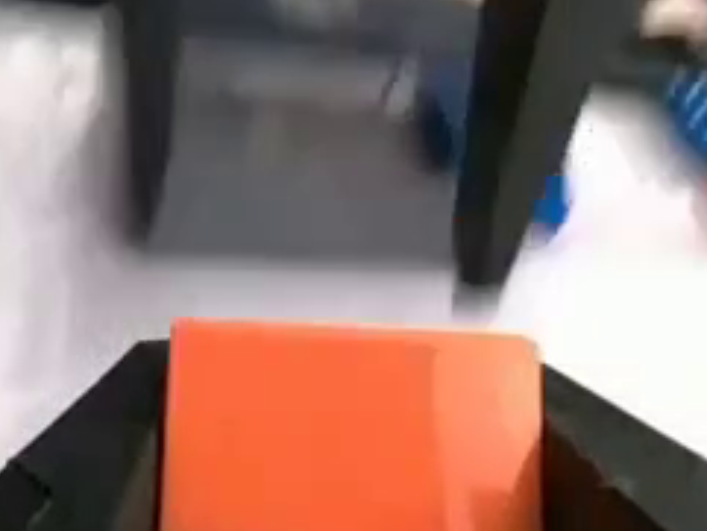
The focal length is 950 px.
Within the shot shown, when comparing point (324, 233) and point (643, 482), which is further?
point (324, 233)

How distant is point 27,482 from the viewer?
69mm

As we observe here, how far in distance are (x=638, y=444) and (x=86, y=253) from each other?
34.6 cm

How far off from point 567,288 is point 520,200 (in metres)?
0.339

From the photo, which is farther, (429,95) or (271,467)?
(429,95)

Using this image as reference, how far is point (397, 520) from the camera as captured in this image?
7.9cm

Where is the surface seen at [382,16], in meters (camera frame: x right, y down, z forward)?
(0.016, -0.147, 0.565)

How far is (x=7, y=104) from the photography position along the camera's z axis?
1.482 ft

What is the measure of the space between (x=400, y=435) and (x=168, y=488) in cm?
2.0

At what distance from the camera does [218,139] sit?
0.481m

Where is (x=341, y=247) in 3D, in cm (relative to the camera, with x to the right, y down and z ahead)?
(-0.7, -0.9, 45.2)

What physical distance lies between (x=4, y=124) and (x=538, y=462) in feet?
1.344

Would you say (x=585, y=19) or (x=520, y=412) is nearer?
(x=520, y=412)

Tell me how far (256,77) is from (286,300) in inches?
6.63

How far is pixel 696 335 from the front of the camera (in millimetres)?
494

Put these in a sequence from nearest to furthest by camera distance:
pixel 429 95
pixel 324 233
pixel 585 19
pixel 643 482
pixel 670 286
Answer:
pixel 643 482, pixel 585 19, pixel 324 233, pixel 670 286, pixel 429 95

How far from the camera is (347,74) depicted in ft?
1.848

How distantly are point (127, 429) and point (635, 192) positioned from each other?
527mm

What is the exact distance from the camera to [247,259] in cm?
42.7

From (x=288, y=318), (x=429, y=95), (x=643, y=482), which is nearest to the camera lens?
(x=643, y=482)

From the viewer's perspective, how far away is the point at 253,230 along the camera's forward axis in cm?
44.2

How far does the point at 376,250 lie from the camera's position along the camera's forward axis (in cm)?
46.0

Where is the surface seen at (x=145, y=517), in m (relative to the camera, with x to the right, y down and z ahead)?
(-0.017, 0.020, 0.075)
